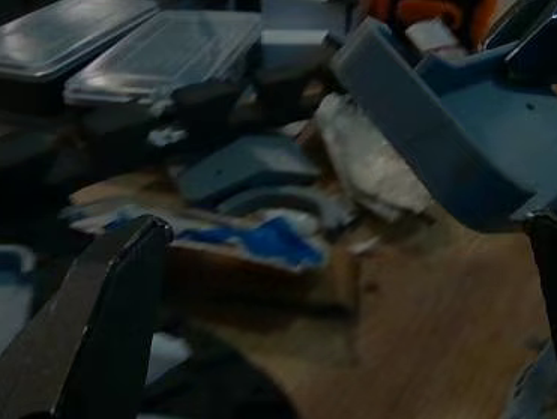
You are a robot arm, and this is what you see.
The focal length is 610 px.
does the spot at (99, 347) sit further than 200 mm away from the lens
No.
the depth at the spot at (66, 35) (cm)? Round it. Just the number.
44
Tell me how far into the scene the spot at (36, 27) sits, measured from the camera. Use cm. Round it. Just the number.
46
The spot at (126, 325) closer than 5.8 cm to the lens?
No.
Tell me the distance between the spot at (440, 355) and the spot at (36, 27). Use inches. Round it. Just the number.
15
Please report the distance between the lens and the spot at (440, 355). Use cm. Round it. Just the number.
25
